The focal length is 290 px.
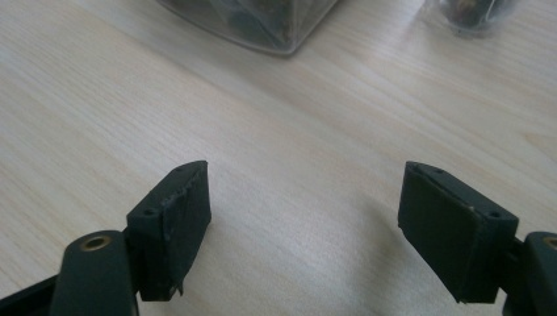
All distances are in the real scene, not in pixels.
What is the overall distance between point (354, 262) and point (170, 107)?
10.2 cm

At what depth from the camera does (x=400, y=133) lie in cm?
13.1

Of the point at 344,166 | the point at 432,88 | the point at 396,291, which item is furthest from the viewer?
the point at 432,88

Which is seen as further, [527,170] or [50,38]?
[50,38]

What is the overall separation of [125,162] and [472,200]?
4.74 inches

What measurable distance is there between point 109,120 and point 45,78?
43mm

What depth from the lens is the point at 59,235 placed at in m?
0.10

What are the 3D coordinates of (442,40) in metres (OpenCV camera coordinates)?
(0.095, -0.068, 0.165)

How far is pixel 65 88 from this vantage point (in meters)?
0.13

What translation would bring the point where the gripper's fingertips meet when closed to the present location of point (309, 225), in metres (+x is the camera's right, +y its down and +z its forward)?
(0.003, 0.019, -0.003)

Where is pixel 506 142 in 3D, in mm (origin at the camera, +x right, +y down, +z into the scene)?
(106, -7, 132)

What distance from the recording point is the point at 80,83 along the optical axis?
13.5cm

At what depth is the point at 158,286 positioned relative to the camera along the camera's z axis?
0.216 feet

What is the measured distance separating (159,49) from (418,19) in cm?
15.2

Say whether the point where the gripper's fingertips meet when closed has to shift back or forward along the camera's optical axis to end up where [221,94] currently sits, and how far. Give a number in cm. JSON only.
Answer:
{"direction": "forward", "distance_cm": 2.4}

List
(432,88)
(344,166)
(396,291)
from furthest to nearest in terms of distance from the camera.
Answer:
(432,88) > (344,166) > (396,291)

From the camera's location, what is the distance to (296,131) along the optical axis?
0.13 m

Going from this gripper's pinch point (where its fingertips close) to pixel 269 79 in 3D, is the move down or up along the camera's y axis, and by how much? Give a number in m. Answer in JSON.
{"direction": "up", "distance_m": 0.045}

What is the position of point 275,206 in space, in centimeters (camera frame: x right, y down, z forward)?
(-0.1, 1.9, 11.2)

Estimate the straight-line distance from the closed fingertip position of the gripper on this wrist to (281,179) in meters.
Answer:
0.009

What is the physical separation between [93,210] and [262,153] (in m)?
0.07

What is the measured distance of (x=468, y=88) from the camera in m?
0.15

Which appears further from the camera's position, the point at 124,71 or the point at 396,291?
the point at 124,71

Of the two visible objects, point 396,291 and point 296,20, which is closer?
point 396,291

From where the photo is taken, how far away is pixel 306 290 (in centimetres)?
9.8

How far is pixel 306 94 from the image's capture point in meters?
0.14
